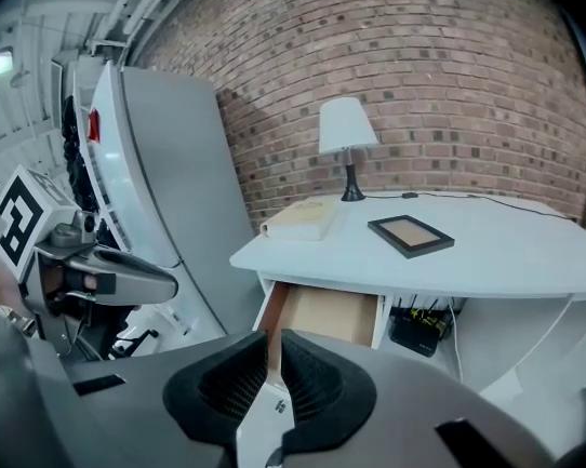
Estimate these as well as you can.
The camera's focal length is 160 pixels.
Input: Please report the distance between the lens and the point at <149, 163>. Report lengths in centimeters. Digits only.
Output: 45
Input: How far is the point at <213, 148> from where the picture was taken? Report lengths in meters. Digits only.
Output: 0.72
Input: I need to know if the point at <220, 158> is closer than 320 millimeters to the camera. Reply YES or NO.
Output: NO
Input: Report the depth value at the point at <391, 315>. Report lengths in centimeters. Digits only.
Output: 86
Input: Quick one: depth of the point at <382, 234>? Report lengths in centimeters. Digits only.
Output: 32
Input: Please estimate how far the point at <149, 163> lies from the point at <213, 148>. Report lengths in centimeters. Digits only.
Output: 34
